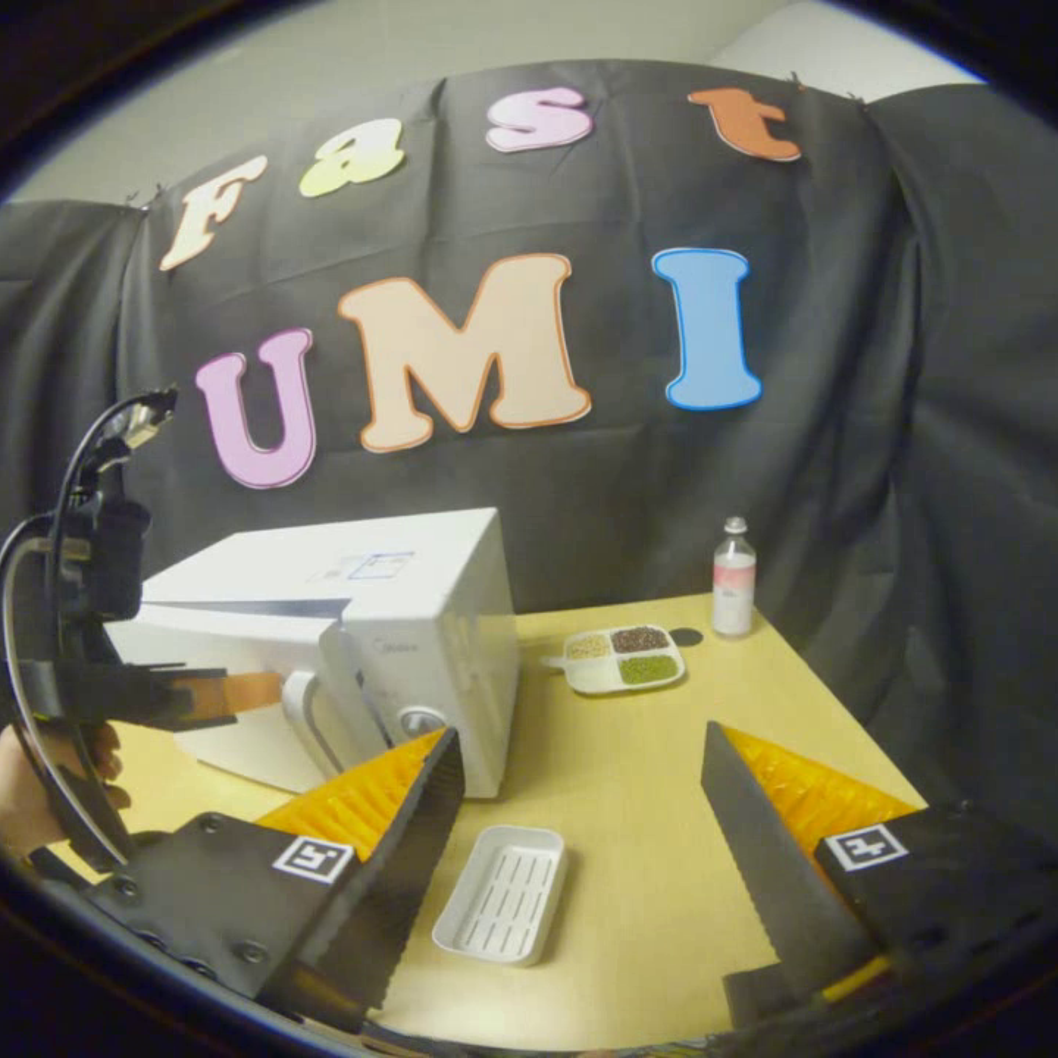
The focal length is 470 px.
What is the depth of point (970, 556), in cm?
59.0
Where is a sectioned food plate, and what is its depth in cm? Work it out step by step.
Pixel: (625, 659)
Edge pixels: (557, 668), (681, 652)
Apparent size = √((681 − 557)² + (668 − 652)²) = 125 px
Real size ≈ 17.0 cm
Depth = focal length × real size ÷ apparent size = 470 × 17.0 ÷ 125 = 63.9 cm
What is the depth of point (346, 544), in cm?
49.2
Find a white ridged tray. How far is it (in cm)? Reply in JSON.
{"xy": [501, 892], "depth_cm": 27.0}
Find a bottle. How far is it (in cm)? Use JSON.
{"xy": [733, 578], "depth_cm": 62.1}
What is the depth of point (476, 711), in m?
0.372
